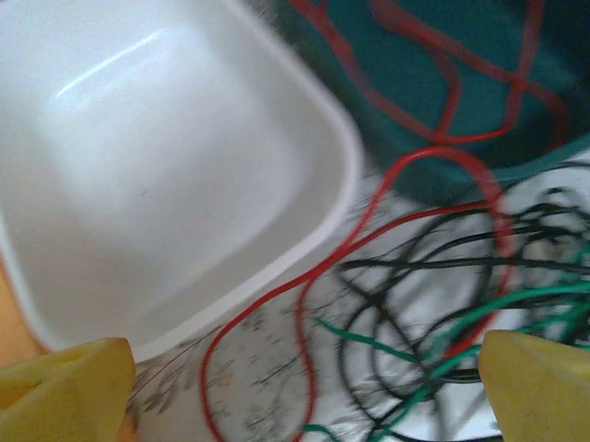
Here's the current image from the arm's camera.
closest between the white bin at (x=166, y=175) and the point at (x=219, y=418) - the point at (x=219, y=418)
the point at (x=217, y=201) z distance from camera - 9 inches
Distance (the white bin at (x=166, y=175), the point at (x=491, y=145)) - 8 inches
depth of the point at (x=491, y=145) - 9 inches
